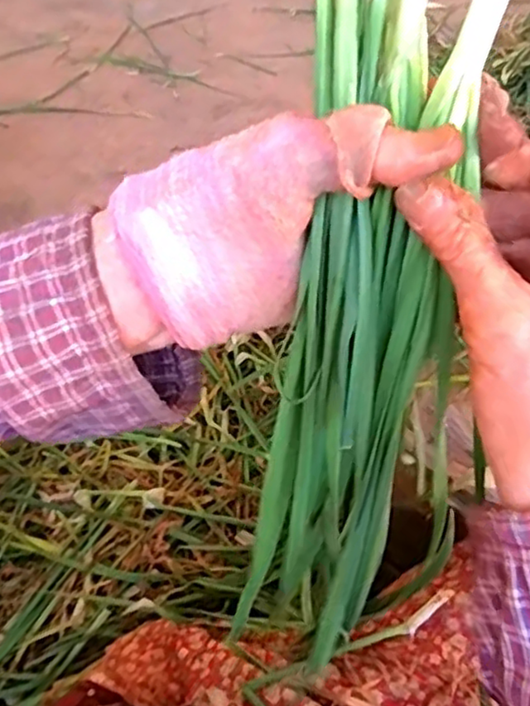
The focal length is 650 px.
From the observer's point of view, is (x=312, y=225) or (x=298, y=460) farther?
(x=298, y=460)

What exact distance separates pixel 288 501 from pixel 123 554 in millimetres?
522

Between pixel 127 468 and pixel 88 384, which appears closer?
pixel 88 384

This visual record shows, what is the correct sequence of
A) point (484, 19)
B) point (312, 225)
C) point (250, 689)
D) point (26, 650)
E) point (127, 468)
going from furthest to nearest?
point (127, 468), point (26, 650), point (250, 689), point (312, 225), point (484, 19)

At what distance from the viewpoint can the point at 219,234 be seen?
22.9cm

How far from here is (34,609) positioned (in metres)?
0.767

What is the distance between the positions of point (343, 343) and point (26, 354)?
0.394 ft

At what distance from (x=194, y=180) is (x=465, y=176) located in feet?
0.307

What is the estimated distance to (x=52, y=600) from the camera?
2.515 ft

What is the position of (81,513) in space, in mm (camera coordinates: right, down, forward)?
(-221, 195, 829)

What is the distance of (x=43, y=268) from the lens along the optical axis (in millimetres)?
251

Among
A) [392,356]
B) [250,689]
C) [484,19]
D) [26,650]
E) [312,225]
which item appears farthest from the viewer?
[26,650]

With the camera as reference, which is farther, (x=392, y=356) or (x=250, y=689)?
(x=250, y=689)

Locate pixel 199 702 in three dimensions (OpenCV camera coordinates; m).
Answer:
(-0.044, 0.241, 0.462)

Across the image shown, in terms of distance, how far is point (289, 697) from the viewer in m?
0.447

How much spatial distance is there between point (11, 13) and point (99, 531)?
1606 mm

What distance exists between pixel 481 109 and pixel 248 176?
0.262 feet

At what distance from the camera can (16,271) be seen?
25.3cm

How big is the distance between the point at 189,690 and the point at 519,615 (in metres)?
0.344

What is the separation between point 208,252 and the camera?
23.5 centimetres

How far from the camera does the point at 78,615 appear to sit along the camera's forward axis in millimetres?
725

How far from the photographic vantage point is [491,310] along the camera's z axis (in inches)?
7.98

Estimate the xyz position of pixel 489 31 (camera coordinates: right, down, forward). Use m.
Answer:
(0.069, -0.099, 0.194)
